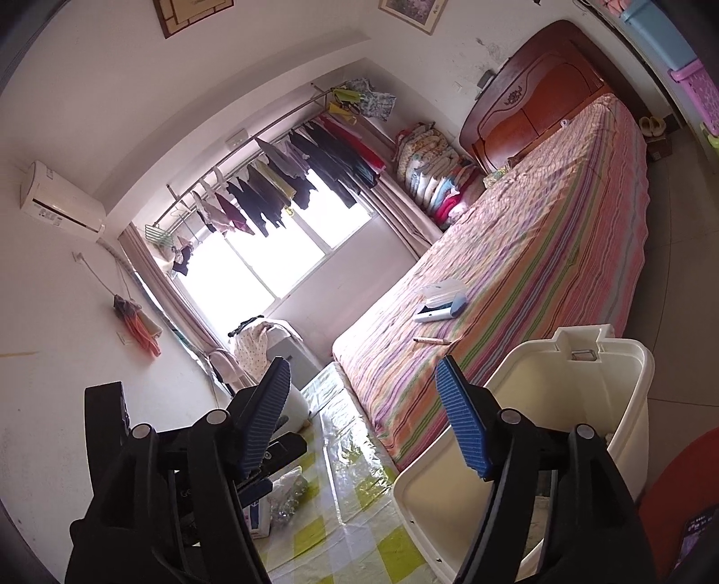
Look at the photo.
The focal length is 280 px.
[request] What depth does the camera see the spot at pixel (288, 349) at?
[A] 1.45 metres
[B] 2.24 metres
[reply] B
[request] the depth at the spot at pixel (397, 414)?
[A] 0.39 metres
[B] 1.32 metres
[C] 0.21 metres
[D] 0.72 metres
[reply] A
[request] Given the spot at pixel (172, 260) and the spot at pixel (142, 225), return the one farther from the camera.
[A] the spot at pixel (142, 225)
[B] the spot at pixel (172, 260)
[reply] B
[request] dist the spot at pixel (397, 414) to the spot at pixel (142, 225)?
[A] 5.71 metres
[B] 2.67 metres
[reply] B
